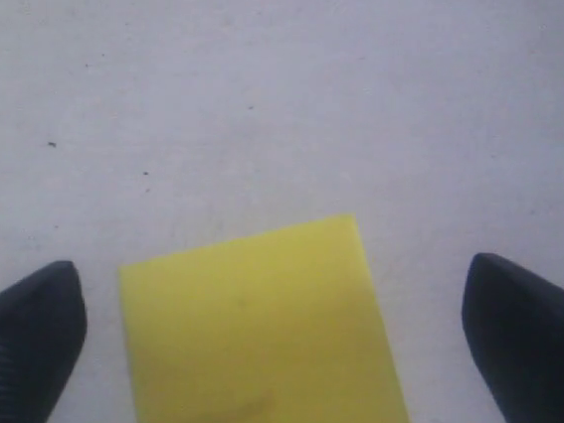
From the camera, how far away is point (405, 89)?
0.20m

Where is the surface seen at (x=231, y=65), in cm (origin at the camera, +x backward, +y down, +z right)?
(-20.1, -6.2, -2.2)

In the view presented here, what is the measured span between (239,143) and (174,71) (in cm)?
4.4

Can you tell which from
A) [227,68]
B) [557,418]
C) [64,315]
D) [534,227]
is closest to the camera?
[557,418]

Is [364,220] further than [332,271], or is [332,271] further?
[364,220]

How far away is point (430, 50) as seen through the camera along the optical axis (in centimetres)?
20.0

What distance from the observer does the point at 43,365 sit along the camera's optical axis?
0.344 ft

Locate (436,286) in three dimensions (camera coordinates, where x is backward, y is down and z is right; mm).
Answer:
(-175, 27, 55)

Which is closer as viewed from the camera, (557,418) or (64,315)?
(557,418)

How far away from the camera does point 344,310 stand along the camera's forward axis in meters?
0.12

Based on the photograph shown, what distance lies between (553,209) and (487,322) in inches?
3.69

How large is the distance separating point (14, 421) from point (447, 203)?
152 mm

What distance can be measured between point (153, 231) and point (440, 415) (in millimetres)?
120

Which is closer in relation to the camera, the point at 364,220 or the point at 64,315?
the point at 64,315

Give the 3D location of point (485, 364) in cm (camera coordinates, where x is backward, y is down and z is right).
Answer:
(-11.1, 3.5, 4.6)

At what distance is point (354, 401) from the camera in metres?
0.11

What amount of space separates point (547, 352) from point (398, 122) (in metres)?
0.12

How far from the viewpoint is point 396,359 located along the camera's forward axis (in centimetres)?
16.9

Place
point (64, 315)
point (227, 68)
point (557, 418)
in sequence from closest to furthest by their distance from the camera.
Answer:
point (557, 418) < point (64, 315) < point (227, 68)

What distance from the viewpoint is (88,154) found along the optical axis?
0.631 feet

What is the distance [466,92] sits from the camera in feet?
0.64

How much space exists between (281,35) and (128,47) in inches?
2.59

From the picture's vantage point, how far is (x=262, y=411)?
0.369 feet
